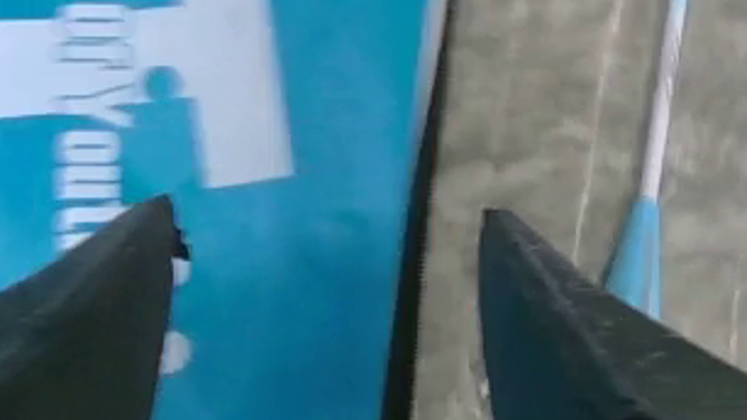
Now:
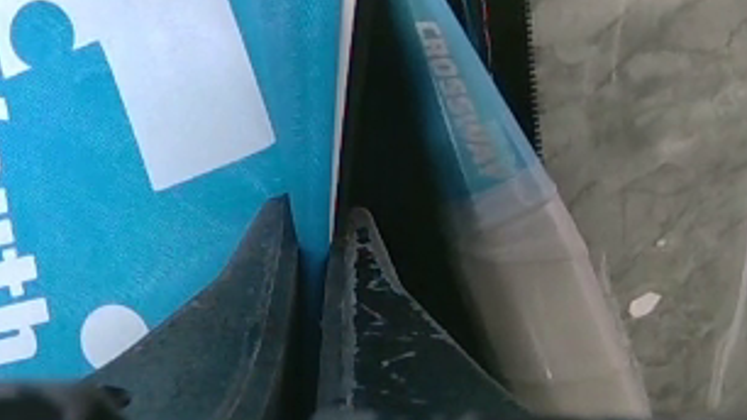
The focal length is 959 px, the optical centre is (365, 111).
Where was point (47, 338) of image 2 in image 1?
hidden
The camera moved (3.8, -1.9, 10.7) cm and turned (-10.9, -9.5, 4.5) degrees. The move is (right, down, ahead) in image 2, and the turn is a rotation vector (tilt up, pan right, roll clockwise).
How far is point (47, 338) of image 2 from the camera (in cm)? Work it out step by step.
Match in image 1: hidden, so can't triangulate
Depth by eye ≈ 18.0 cm
